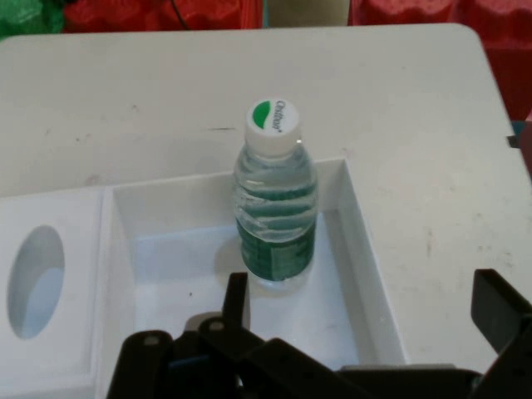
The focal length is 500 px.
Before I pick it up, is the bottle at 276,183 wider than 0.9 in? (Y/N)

Y

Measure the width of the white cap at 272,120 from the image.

approximately 1.2 in

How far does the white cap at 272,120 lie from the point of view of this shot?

approximately 11.2 in

